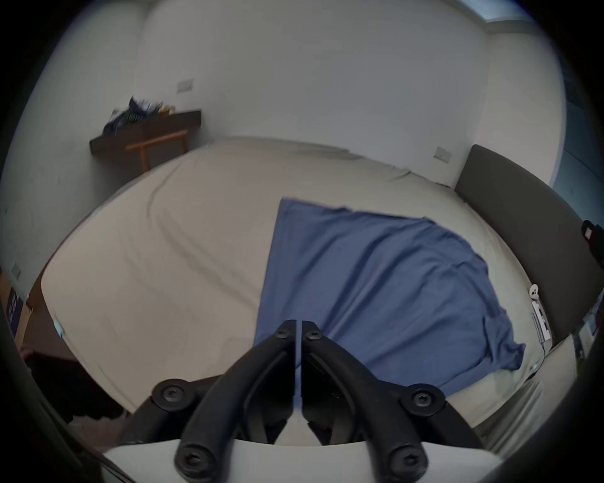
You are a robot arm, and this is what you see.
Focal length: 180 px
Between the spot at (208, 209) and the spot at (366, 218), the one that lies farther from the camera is the spot at (366, 218).
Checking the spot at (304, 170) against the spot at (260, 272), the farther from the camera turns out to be the spot at (304, 170).
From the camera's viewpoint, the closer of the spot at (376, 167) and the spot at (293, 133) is the spot at (376, 167).
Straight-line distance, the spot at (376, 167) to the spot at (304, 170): 0.576 m.
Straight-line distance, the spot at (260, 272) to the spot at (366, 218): 0.327 m.
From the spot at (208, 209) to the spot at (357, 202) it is 0.445 m.
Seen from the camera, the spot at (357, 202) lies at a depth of 0.557 m.
